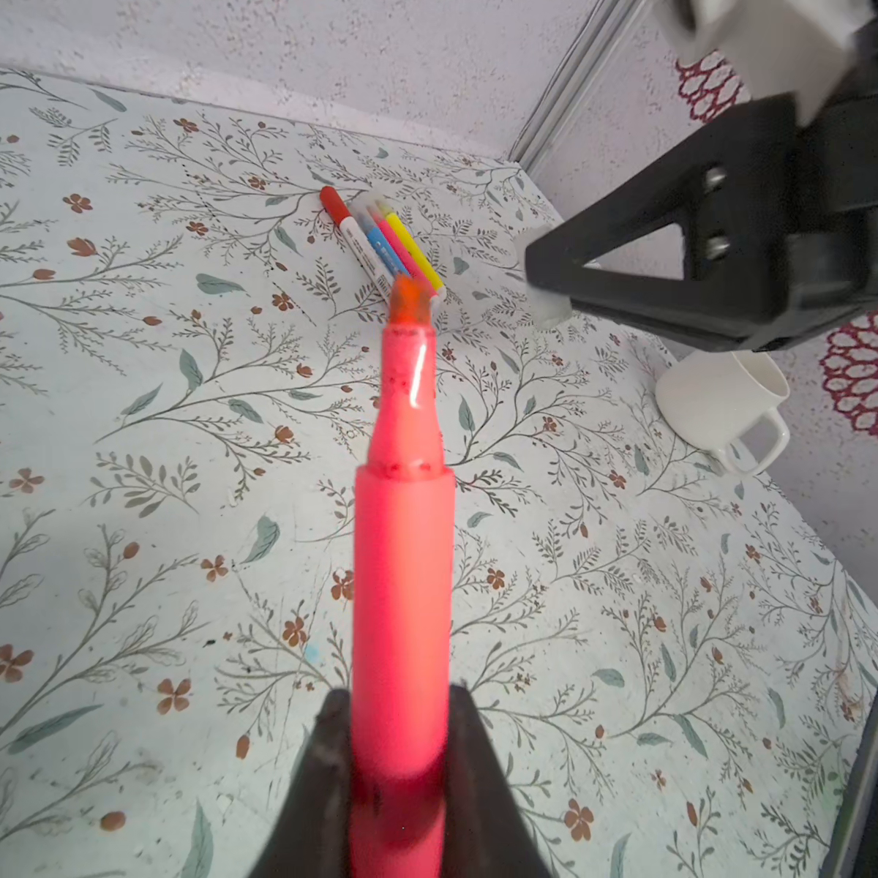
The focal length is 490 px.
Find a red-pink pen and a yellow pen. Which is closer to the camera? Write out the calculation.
Red-pink pen: pixel (402, 480), depth ≈ 6.8 cm
Yellow pen: pixel (387, 211), depth ≈ 47.5 cm
Depths: 6.8 < 47.5
Answer: red-pink pen
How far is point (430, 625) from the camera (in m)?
0.071
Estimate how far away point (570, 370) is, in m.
0.497
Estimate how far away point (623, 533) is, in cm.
40.0
